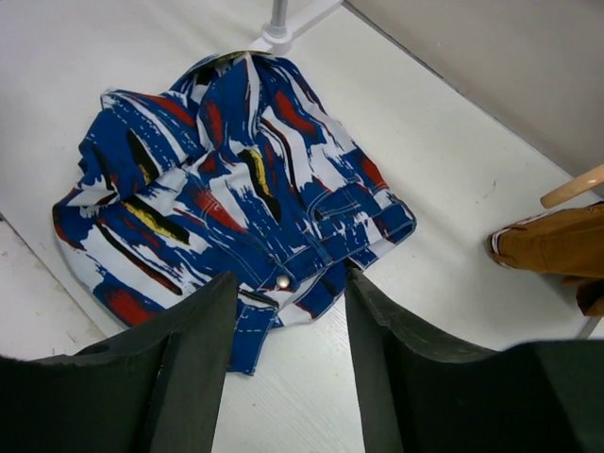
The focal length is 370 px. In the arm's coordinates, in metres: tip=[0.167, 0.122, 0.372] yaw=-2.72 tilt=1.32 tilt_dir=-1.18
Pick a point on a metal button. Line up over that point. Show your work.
Metal button: pixel (281, 280)
Going straight down, the gripper lands at: (266, 365)
Offset right in the picture: about 0.016 m
Offset up in the picture: about 0.105 m
Picture right, in the arm's axes = (cos(yaw), sin(yaw)) = (cos(-2.72), sin(-2.72)) = (-0.912, -0.409)
Picture up, in the arm's axes = (-sin(yaw), cos(yaw)) = (0.409, -0.912)
Move = offset right * picture right + offset up * picture up = 0.016 * (-0.912, -0.409) + 0.105 * (0.409, -0.912) = (0.028, -0.102) m
Goal = tip + move = (0.167, 0.122) + (0.028, -0.102) = (0.195, 0.020) m
Distance to move = sqrt(0.028^2 + (-0.102)^2) = 0.106 m
Lined up to begin with (within 0.02 m)? 0.106 >= 0.02, so no
